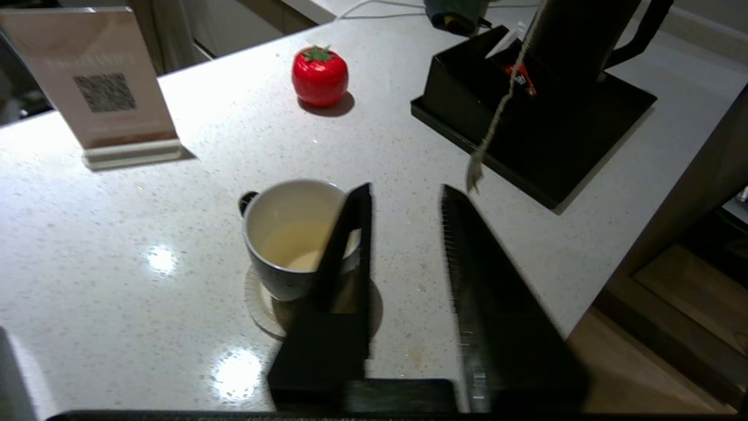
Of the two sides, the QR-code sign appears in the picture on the left.
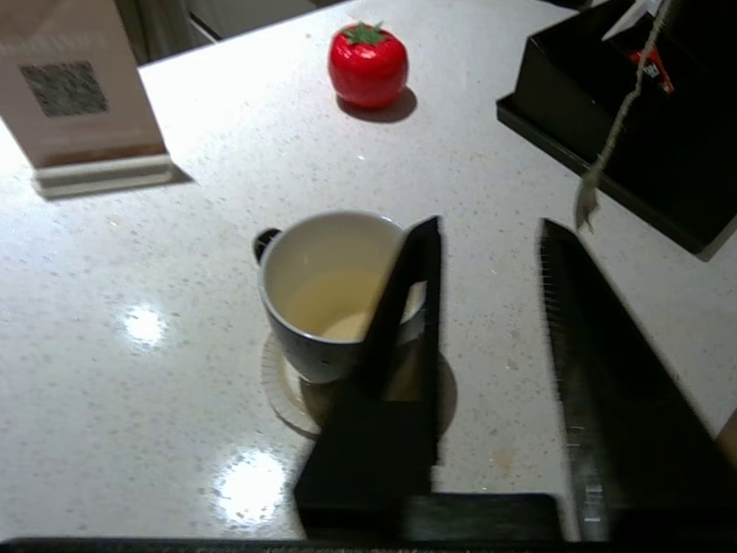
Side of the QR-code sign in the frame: left.
